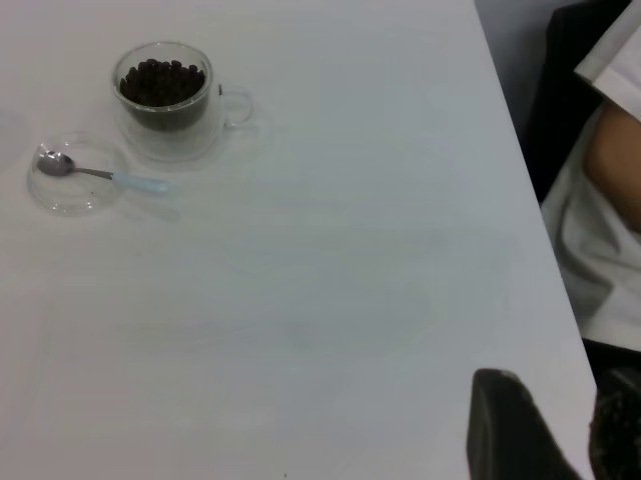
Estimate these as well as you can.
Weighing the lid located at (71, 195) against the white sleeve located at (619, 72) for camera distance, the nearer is the lid.
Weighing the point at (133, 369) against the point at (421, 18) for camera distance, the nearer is the point at (133, 369).
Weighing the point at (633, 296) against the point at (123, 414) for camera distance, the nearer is the point at (123, 414).
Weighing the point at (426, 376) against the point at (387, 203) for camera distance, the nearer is the point at (426, 376).
